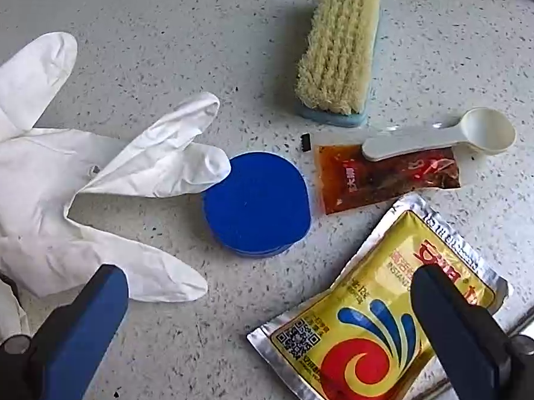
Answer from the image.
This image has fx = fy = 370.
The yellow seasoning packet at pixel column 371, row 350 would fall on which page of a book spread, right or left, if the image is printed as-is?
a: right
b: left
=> a
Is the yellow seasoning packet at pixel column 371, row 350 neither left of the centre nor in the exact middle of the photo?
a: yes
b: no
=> a
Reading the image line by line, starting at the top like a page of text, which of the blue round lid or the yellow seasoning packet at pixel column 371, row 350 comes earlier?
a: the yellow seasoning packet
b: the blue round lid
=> b
